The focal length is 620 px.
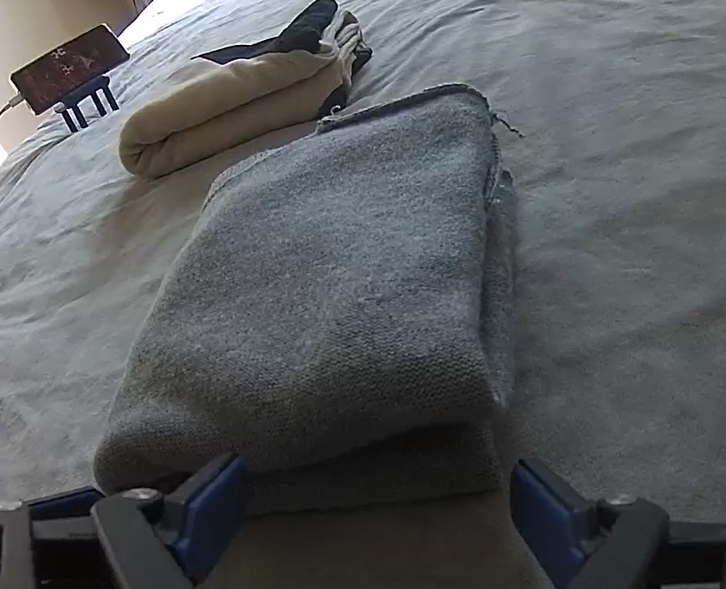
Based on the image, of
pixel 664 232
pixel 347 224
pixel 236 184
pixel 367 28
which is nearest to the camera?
pixel 347 224

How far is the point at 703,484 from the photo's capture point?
0.14 meters

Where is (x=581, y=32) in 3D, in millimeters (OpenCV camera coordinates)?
(152, -186, 390)

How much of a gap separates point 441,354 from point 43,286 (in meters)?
0.39

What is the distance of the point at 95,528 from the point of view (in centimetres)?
8.3

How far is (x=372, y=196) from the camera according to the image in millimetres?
203

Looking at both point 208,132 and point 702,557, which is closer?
point 702,557

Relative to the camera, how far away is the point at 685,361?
176 mm

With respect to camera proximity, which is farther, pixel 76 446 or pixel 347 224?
pixel 76 446

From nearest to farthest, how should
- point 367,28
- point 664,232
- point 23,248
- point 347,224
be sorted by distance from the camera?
point 347,224 < point 664,232 < point 23,248 < point 367,28

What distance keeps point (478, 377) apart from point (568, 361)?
0.08 metres

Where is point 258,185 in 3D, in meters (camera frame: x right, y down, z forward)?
(-0.041, -0.043, 0.242)

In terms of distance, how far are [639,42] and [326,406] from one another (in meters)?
0.34

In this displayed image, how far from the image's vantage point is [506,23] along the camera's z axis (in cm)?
44.5

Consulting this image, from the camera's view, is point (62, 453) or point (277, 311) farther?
point (62, 453)

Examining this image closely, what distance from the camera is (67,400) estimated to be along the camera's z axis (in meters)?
0.30

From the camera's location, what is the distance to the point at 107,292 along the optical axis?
371 mm

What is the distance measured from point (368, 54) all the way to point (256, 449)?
1.374 ft

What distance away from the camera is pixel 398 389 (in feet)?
0.44

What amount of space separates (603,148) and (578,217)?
2.24 inches

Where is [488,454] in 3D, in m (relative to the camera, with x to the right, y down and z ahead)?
(0.035, 0.044, 0.166)

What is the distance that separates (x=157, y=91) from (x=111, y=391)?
31.5cm

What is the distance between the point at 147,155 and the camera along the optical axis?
469 millimetres
